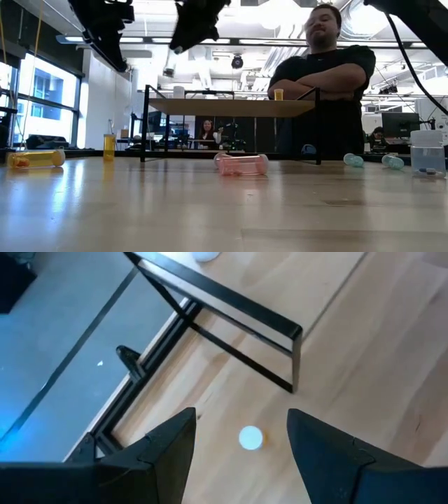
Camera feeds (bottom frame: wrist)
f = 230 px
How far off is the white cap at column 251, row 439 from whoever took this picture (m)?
0.250m.
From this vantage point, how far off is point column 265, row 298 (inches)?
7.5in.
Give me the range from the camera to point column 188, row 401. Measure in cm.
35.1cm.
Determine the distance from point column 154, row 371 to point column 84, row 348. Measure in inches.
59.4in.
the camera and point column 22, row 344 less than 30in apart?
No.
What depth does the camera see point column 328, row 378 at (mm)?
300mm.
